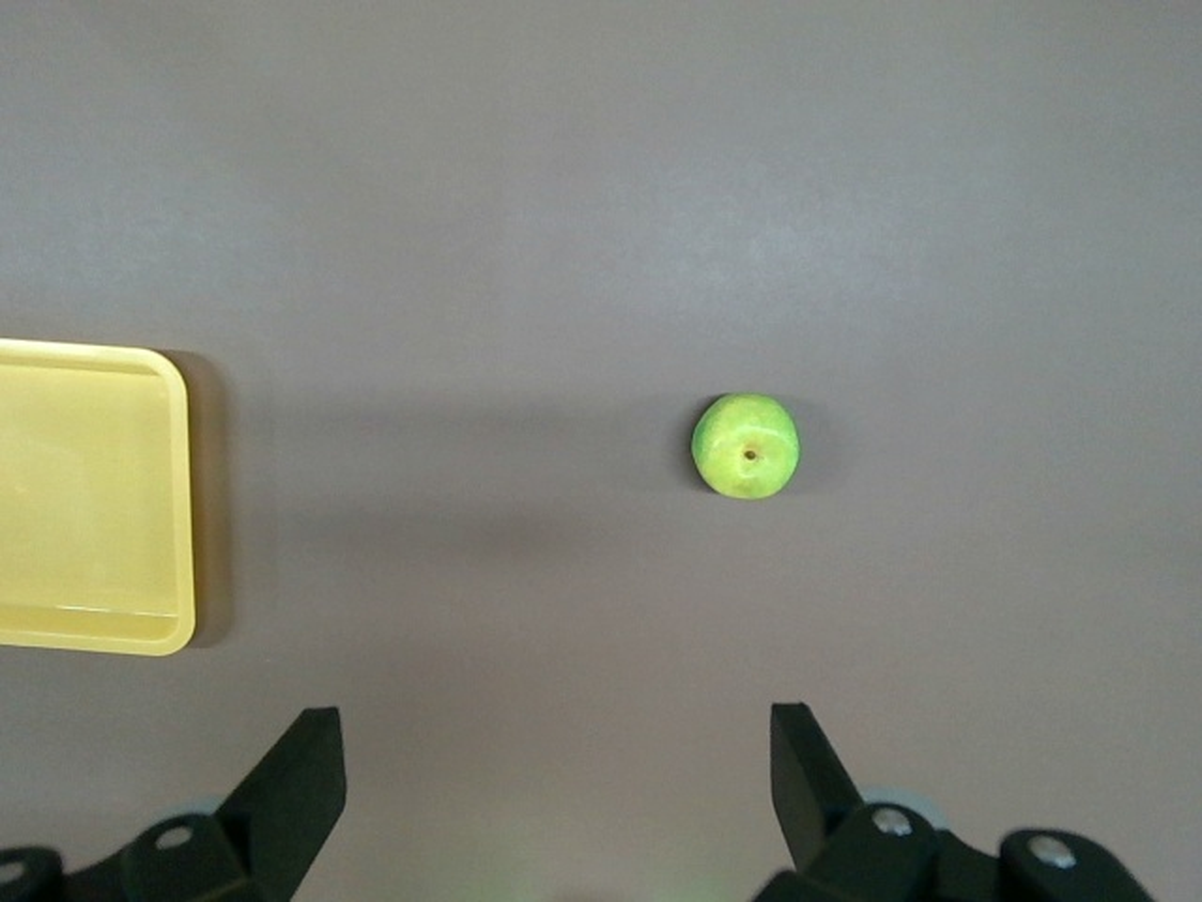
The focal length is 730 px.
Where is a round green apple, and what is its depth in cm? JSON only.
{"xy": [744, 440], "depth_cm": 53.3}
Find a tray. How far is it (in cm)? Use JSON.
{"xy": [94, 418], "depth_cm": 61.1}
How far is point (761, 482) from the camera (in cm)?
53.7
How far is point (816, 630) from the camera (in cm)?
62.4
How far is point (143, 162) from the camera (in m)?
0.575
